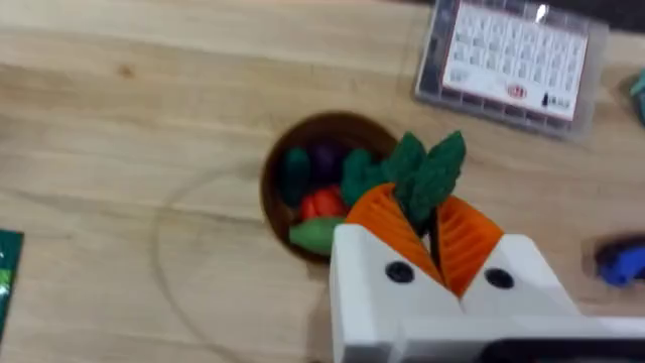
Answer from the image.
[request] Estimate the true distance between the orange bucket at (323, 187) and the surface at (494, 176).
[reply] 209 millimetres
[request] Say how far the surface at (610, 112) is from the surface at (244, 294).
[reply] 483 millimetres
[request] Depth reading at the orange bucket at (323, 187)?
[reply] 374 millimetres
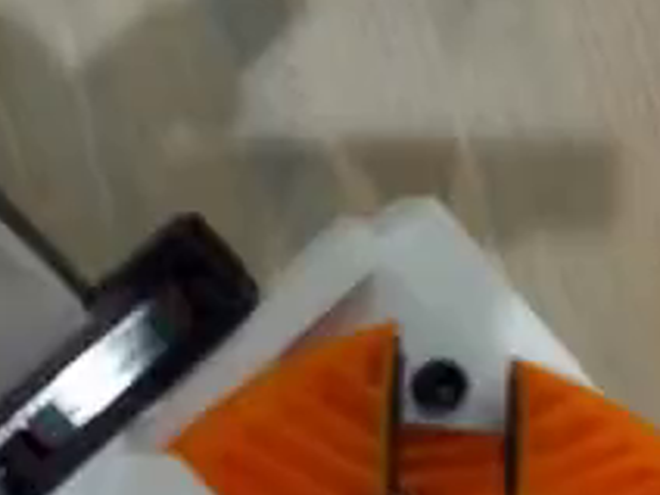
[request] Estimate the true distance between the surface at (412, 344) and the surface at (231, 278).
[reply] 40 millimetres
[request] Say how far the surface at (353, 446) is from the surface at (624, 340).
[reply] 231 millimetres
[request] Depth reading at the surface at (412, 344)?
[reply] 211 millimetres
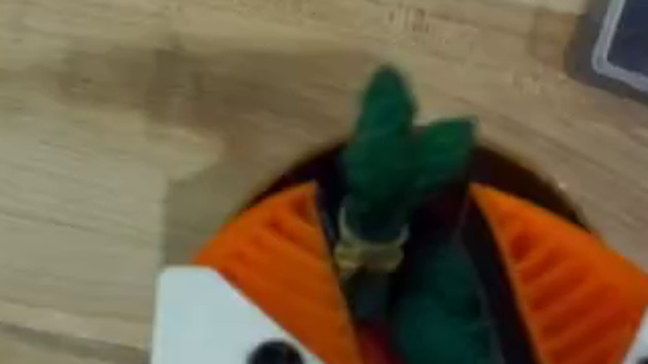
[request] Estimate the true distance between the surface at (108, 13) and the surface at (311, 41).
[reply] 91 millimetres
[request] Say how far the surface at (590, 21) is from the surface at (90, 352).
[reply] 266 millimetres
[request] Depth reading at the surface at (590, 21)?
[reply] 356 millimetres
